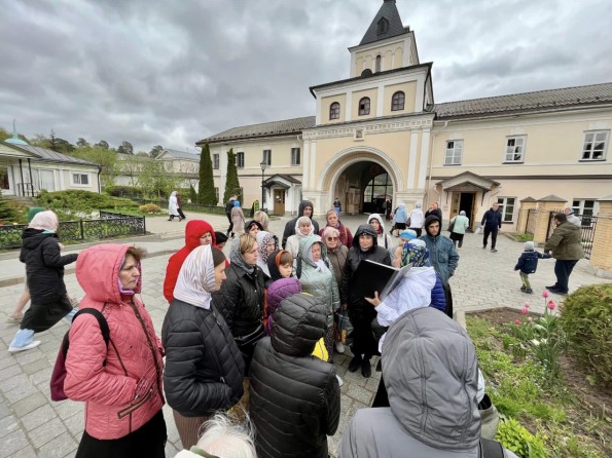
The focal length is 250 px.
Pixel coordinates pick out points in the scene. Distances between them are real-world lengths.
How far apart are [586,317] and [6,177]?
115 feet

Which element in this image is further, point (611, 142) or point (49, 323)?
point (611, 142)

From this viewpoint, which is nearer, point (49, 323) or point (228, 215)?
point (49, 323)

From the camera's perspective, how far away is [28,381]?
9.08 ft

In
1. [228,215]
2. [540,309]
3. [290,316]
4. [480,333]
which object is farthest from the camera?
[228,215]

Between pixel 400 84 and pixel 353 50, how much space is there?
7372mm

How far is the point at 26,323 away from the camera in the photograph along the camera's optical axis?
3.17m

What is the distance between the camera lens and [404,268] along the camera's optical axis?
230cm

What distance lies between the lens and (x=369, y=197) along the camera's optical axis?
2992cm

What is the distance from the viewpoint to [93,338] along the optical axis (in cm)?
128

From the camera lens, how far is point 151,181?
1094 inches

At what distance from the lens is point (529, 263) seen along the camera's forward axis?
18.8 feet

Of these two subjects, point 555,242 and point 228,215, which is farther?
point 228,215

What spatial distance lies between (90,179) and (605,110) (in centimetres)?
3960

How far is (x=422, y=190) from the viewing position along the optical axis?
686 inches

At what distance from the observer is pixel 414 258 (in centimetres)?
265

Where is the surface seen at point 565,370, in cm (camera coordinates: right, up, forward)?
(300, -164, 296)

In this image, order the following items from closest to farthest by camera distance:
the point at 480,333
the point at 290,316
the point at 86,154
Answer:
1. the point at 290,316
2. the point at 480,333
3. the point at 86,154

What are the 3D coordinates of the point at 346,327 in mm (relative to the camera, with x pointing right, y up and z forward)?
(515, -1261, 3271)

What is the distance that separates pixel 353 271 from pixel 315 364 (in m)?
1.93

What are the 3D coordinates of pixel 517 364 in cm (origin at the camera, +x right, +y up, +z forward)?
(256, -163, 308)

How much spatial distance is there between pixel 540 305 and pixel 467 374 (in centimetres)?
626

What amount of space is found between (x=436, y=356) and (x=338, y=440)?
1938 mm
